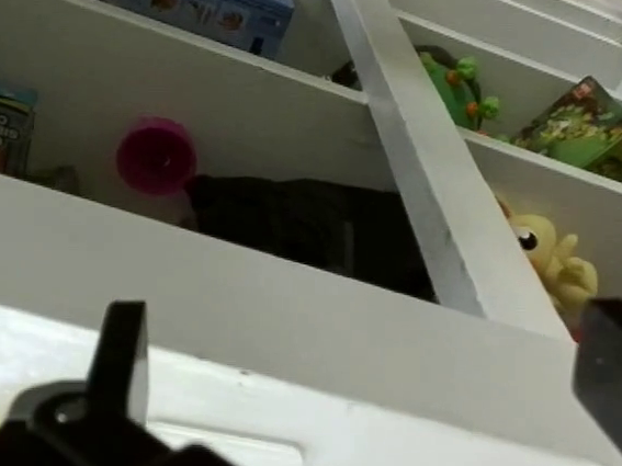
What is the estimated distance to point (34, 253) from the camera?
0.760 feet

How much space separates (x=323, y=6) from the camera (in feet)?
2.73

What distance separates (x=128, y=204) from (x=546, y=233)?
0.34 meters

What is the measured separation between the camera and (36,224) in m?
0.24

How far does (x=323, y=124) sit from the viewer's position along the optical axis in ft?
2.01

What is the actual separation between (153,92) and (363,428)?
0.39 meters

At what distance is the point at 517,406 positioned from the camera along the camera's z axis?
275 millimetres

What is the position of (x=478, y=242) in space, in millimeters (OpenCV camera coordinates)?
(85, 5, 430)

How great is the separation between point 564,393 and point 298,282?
0.10 metres

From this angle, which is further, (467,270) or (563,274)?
(563,274)

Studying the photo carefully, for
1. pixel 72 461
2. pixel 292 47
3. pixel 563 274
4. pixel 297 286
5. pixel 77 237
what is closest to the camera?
pixel 72 461

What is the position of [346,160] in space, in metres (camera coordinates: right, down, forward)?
(0.026, -0.056, 0.632)

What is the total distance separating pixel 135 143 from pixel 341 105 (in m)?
0.16

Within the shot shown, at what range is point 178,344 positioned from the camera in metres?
0.23

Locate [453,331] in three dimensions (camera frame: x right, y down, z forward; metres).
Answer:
(0.050, 0.035, 0.295)

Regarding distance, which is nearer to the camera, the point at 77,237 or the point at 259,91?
the point at 77,237

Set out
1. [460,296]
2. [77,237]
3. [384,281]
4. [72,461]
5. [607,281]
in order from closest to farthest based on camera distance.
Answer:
[72,461], [77,237], [460,296], [384,281], [607,281]

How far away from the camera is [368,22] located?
69.1cm

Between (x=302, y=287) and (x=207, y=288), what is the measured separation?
0.122 feet

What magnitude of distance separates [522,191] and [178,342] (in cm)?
49.1

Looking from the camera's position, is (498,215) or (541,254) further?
(541,254)

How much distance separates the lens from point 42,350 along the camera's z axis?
0.725ft

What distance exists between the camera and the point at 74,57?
0.56 metres
